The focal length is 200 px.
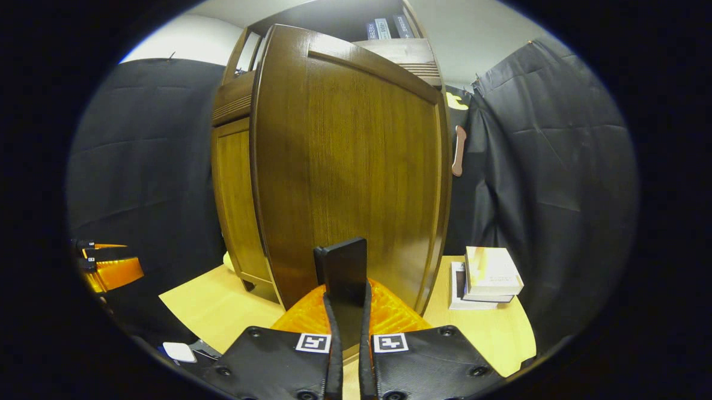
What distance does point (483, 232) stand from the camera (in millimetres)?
881

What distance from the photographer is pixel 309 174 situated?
5.13 inches

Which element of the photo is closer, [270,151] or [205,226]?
[270,151]

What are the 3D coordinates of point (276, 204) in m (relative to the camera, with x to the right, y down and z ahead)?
(-0.051, 0.003, 0.114)

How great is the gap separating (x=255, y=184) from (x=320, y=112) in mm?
75

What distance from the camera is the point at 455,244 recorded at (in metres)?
0.846

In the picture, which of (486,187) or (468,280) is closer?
(468,280)

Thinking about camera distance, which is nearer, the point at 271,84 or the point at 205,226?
the point at 271,84

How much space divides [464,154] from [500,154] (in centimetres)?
23.3

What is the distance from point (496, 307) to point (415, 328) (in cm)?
56.8

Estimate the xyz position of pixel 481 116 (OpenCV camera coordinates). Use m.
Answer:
(0.850, -0.635, 0.979)

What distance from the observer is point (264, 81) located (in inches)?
3.52

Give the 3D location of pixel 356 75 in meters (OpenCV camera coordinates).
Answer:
(0.001, -0.124, 0.137)

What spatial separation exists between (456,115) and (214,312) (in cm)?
152.6

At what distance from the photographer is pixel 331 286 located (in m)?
0.106

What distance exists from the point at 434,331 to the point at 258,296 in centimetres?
58.6

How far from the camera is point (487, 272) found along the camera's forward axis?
42.4 centimetres

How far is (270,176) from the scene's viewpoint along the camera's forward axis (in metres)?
0.109

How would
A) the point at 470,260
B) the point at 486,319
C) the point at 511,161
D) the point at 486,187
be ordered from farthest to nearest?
the point at 486,187
the point at 511,161
the point at 470,260
the point at 486,319

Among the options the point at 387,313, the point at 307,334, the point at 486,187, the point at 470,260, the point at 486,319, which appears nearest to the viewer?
the point at 307,334

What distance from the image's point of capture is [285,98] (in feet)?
0.340

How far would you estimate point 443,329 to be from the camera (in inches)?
2.39

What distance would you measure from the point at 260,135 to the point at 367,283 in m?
0.131
